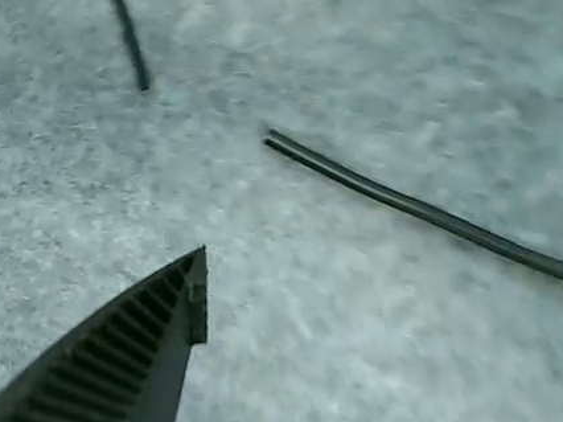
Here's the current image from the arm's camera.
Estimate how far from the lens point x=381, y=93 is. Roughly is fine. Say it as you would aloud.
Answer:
Eighteen centimetres
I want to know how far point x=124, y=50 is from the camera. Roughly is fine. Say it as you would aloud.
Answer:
Eighteen centimetres
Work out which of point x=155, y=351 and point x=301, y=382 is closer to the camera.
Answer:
Point x=155, y=351
